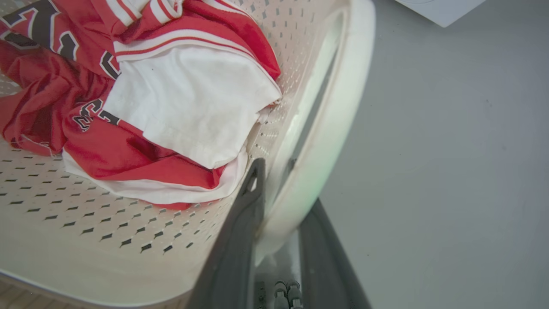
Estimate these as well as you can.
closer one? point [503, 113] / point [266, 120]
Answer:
Point [266, 120] is in front.
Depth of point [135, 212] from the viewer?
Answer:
Maybe 18.9 cm.
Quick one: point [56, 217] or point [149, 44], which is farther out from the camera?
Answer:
Point [149, 44].
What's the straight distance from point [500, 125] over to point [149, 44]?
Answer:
Estimated: 64.1 cm.
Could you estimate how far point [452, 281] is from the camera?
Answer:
Somewhere near 39.8 cm.
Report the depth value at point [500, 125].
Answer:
Its depth is about 42.6 cm.
